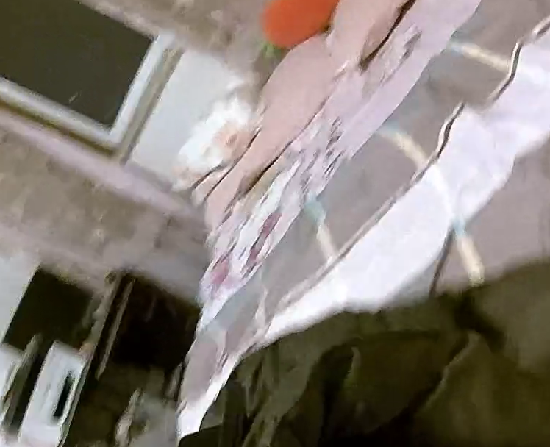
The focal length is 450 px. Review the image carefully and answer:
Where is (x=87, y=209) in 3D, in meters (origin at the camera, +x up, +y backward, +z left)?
(0.073, -1.734, 0.759)

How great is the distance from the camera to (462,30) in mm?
645

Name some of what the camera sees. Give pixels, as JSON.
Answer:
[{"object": "window", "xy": [23, 44]}]

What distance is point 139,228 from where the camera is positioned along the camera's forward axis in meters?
1.79

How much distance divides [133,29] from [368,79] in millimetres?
1006

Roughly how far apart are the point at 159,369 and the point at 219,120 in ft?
4.63

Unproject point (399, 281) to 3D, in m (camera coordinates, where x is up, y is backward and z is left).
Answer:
(-0.066, -0.513, -0.146)

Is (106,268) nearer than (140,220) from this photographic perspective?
No

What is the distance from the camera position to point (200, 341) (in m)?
1.08

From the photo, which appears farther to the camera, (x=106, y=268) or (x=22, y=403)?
(x=106, y=268)

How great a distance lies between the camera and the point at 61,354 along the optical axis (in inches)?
64.12

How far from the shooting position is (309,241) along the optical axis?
0.79 m

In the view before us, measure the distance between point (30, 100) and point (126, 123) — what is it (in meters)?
0.46

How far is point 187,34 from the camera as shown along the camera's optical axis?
1.40 metres

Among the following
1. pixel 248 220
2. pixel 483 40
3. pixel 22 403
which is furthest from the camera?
pixel 22 403

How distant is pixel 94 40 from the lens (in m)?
1.52

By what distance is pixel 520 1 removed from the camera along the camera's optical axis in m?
0.53

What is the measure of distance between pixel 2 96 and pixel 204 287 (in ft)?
4.23
